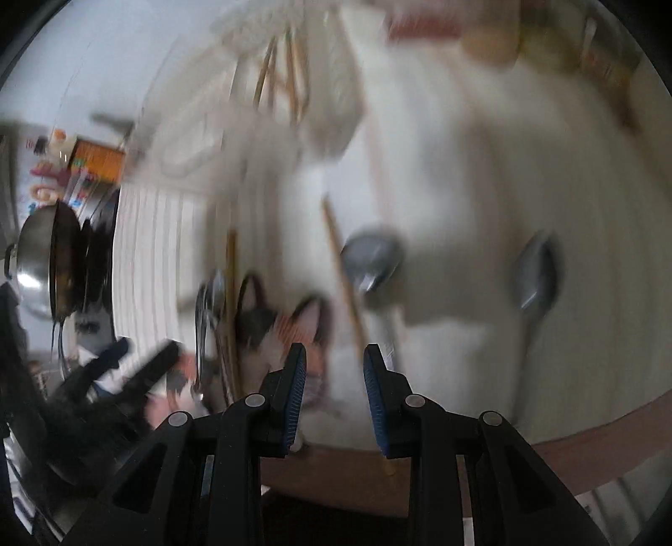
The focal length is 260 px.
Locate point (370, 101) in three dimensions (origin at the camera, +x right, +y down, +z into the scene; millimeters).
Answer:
(30, -154, 176)

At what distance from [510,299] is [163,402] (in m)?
0.445

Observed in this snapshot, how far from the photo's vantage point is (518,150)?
13.3 centimetres

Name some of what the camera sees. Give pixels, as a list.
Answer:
- steel wok (41, 260)

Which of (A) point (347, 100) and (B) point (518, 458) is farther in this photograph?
(A) point (347, 100)

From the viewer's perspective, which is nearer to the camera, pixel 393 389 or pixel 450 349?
pixel 393 389

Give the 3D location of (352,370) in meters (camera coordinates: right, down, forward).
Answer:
(0.013, 0.063, 0.187)

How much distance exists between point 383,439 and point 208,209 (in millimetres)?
273

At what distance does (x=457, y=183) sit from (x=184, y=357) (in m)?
0.335

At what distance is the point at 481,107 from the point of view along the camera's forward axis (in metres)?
0.140

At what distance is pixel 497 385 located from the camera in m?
0.143

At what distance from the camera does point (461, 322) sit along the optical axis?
0.155m

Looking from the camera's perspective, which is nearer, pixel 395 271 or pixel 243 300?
pixel 395 271

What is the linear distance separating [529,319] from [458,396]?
0.236ft

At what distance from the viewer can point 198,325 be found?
10.20 inches

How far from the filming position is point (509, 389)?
13.9cm

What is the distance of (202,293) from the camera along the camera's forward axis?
25.5cm

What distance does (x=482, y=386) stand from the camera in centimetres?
14.8
